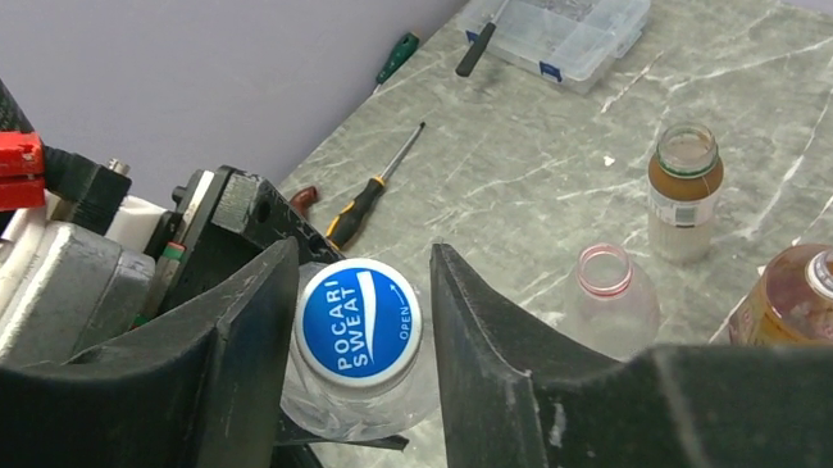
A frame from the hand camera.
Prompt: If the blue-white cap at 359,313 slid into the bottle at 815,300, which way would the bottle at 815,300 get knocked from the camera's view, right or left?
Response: right

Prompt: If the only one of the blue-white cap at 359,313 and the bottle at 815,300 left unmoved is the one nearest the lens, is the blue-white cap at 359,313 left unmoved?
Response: yes

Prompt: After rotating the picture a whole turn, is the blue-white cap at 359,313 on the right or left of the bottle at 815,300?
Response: left

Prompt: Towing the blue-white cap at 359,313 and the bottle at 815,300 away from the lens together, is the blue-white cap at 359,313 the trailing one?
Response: yes

